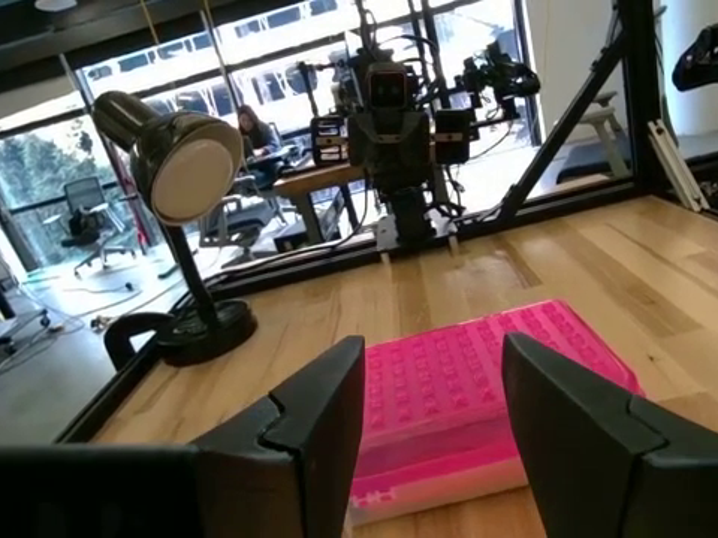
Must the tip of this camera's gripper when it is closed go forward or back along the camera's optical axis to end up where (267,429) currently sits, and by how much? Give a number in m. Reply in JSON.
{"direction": "back", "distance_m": 0.044}

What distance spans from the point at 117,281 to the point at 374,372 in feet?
13.476

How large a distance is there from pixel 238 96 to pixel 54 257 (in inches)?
84.27

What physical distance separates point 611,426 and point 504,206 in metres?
0.714

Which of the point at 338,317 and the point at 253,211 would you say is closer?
the point at 338,317

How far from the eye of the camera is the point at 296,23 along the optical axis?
12.652 ft

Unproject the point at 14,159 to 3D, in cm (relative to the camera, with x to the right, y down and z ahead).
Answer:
(-286.8, -91.6, 422.6)

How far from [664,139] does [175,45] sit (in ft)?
13.935

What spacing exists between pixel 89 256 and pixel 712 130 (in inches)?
195.99

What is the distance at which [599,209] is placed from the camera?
2.321 feet

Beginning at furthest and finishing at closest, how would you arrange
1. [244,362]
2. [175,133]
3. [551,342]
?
1. [244,362]
2. [175,133]
3. [551,342]

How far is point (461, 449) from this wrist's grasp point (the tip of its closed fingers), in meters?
0.191

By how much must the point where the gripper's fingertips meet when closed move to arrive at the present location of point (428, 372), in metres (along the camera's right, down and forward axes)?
(0.029, 0.049, 0.211)

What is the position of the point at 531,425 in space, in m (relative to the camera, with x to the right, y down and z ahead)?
(0.032, 0.029, 0.086)

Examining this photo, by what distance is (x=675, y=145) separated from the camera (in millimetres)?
642

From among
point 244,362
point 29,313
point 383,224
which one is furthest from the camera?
point 29,313

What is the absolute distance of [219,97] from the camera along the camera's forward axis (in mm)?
4114

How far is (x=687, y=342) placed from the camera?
368 millimetres

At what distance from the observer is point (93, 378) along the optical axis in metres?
2.790

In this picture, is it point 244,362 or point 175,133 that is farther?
point 244,362

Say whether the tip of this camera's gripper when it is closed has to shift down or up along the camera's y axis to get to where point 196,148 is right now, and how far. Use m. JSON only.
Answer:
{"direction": "up", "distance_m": 0.140}

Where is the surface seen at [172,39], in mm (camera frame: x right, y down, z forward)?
(-1512, -1873, 4062)

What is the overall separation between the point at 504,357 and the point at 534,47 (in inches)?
162.17

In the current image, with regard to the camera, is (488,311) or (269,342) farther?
(269,342)

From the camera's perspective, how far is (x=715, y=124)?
3.087m

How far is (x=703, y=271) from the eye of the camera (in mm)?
459

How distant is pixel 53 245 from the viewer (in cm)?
434.0
